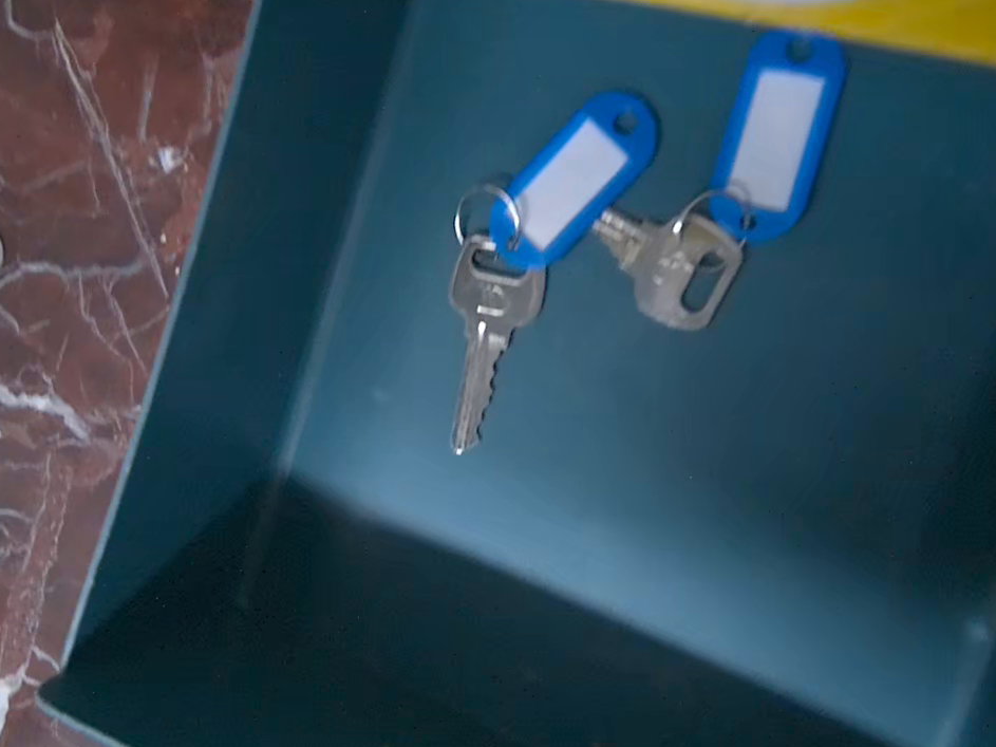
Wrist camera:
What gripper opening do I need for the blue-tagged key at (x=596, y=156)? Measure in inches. About 0.9 in, judging by the image.
